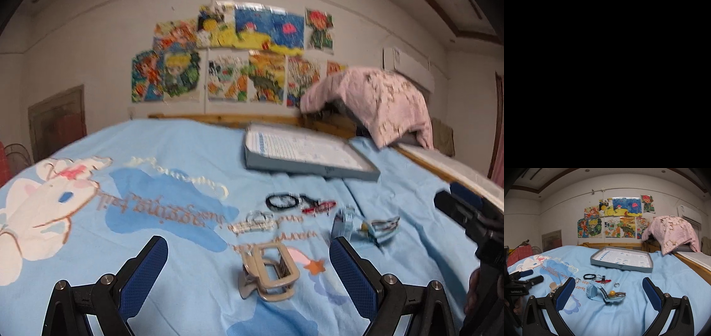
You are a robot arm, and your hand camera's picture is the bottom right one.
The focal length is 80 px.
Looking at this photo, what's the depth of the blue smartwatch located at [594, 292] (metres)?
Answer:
0.224 m or so.
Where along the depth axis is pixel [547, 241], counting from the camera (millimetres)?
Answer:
Estimated at 1697 mm.
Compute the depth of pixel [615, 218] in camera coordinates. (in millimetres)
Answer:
Approximately 1254 mm.
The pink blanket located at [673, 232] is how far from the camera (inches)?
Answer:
Around 17.2 in.
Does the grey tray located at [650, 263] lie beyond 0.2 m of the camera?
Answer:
Yes.
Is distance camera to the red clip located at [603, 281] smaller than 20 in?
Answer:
Yes.
